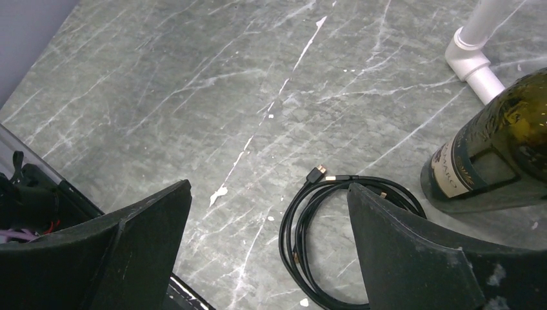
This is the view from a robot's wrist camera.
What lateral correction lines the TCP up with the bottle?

Just about 6 inches right.

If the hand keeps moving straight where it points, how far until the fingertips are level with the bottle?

Approximately 1 inch.

